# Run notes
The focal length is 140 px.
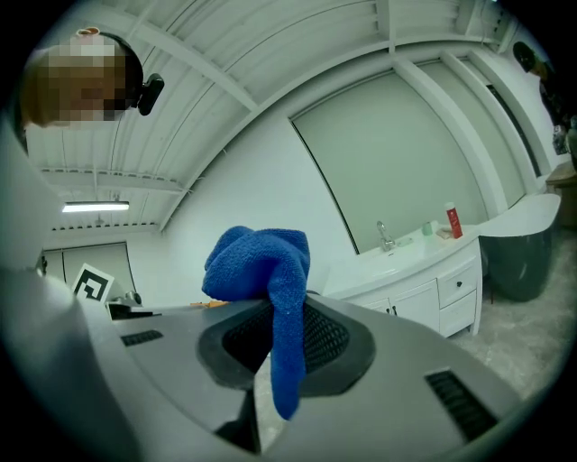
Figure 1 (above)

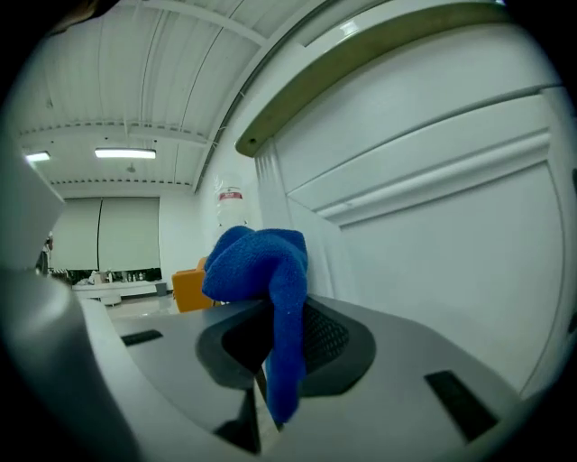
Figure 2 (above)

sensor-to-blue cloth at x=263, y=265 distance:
9 cm
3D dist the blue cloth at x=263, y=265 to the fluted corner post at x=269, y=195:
11 cm
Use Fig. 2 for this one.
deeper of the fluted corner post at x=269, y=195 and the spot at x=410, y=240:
The fluted corner post at x=269, y=195
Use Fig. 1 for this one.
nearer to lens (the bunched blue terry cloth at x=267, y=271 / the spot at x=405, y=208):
The bunched blue terry cloth at x=267, y=271
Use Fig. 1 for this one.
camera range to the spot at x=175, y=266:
294 cm
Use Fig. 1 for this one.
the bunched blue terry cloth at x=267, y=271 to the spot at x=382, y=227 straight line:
113 cm
